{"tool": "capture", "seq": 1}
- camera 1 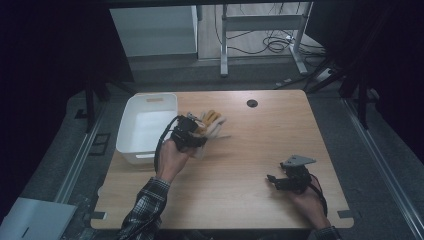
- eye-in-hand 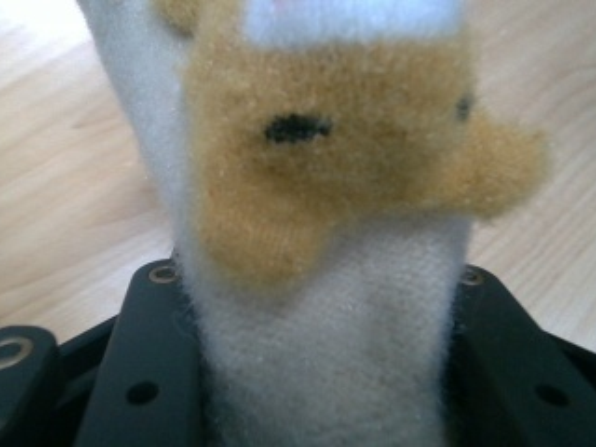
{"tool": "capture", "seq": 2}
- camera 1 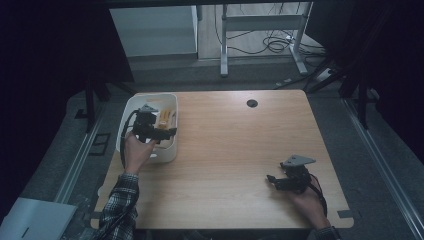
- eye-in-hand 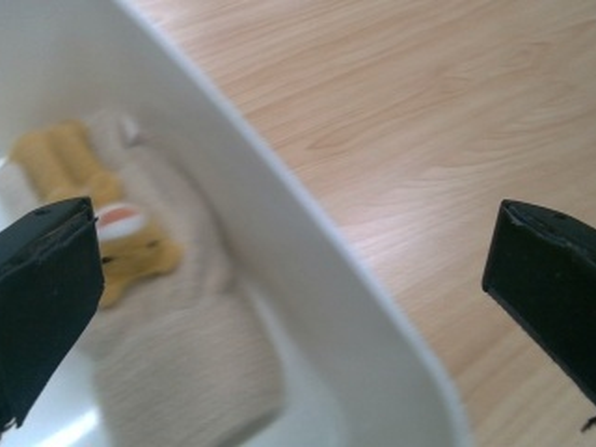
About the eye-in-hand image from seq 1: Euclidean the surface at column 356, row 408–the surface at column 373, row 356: 9 millimeters
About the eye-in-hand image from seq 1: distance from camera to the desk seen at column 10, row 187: 198 millimeters
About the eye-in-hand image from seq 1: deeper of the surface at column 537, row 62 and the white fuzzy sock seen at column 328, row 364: The surface at column 537, row 62
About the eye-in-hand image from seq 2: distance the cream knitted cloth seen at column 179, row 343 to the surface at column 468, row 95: 282 millimeters
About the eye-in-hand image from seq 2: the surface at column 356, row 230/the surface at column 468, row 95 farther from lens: The surface at column 468, row 95
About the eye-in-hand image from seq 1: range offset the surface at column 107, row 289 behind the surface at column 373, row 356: 127 millimeters
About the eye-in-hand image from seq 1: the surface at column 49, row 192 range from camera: 200 millimeters
